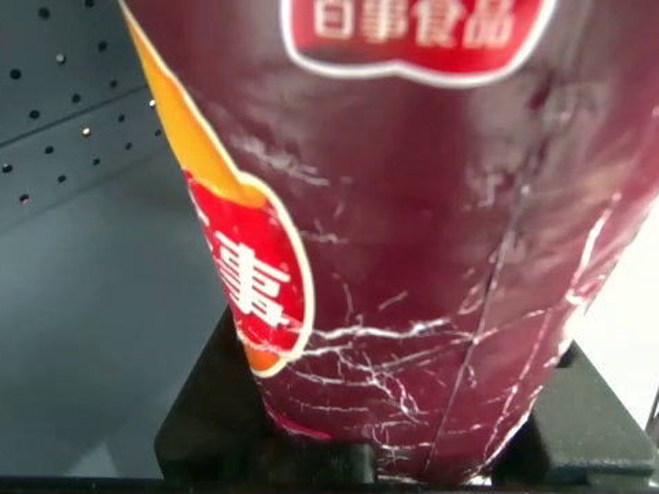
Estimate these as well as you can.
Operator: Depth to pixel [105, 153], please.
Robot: 12.1 inches
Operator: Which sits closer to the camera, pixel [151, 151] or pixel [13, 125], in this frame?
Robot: pixel [13, 125]
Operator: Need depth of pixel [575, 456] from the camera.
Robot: 2.6 inches
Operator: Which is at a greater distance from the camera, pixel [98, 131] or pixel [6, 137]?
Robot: pixel [98, 131]
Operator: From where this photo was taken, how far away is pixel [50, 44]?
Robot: 9.6 inches
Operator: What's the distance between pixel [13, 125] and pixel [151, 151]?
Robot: 3.8 inches
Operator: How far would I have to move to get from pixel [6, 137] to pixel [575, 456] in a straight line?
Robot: 11.9 inches
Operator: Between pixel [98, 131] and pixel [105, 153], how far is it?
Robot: 0.7 inches
